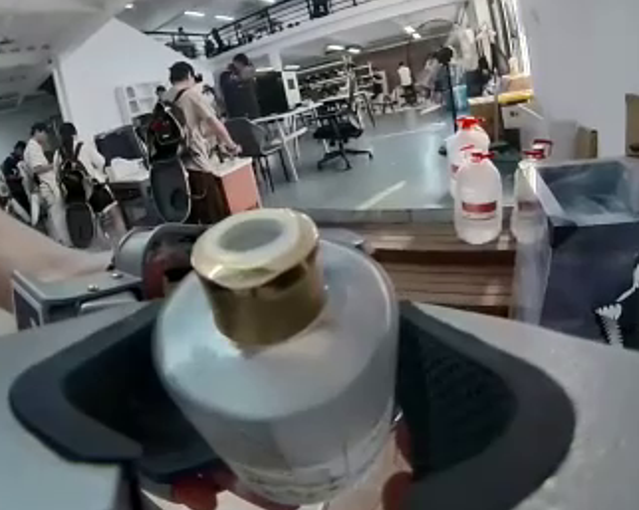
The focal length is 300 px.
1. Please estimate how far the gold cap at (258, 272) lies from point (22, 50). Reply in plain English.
Roughly 17.7 ft in a straight line.
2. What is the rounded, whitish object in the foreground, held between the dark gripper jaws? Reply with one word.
Bottle
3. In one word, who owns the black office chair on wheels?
Unknown
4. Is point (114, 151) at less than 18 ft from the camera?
Yes.
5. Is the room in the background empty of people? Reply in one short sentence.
No, several people are in the room.
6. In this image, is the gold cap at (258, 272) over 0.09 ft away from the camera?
Yes.
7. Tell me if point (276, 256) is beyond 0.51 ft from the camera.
No.
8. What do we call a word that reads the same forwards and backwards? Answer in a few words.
It's called a palindrome
